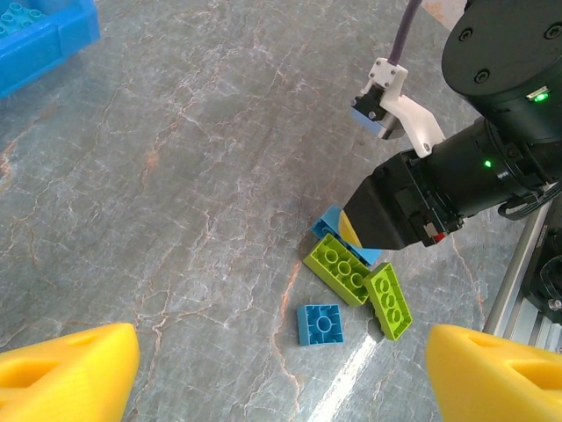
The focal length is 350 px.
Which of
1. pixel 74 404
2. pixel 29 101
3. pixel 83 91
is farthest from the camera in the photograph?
pixel 83 91

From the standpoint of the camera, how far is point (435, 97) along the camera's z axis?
1.649 ft

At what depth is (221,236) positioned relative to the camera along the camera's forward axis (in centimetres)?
31.3

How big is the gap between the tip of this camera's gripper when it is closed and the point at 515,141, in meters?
0.177

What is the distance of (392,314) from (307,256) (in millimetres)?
93

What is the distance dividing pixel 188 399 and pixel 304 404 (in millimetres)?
92

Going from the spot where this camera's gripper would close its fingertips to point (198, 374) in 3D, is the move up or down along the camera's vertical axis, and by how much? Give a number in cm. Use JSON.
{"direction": "down", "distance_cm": 8.9}

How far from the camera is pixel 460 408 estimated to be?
78 mm

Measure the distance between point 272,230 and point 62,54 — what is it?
24.4 centimetres

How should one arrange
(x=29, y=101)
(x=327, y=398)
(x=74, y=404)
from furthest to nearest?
(x=29, y=101), (x=327, y=398), (x=74, y=404)

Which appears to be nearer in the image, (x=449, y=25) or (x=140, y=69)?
(x=140, y=69)

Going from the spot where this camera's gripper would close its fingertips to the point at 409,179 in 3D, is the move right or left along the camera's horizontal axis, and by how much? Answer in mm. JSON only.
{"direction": "right", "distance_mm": 87}

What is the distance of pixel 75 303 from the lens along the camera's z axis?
255 mm

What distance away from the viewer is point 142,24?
1.266ft

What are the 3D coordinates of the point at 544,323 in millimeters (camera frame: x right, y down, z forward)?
(304, 127, 388)

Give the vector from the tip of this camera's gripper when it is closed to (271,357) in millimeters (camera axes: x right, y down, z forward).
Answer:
(-5, 85, 190)

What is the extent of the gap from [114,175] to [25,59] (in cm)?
11.1

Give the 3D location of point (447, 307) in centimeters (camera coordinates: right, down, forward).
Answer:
(17.8, 9.9, 35.8)

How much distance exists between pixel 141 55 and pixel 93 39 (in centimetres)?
5.4

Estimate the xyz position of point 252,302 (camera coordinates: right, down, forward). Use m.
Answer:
(-0.021, 0.078, 0.297)

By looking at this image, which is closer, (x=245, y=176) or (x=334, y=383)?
(x=334, y=383)

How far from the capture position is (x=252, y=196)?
13.35 inches

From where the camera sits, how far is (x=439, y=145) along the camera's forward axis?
24.2cm

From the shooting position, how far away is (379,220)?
26.2 cm

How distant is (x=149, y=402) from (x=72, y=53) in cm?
30.4

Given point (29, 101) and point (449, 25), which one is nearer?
point (29, 101)

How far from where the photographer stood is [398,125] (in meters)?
0.258
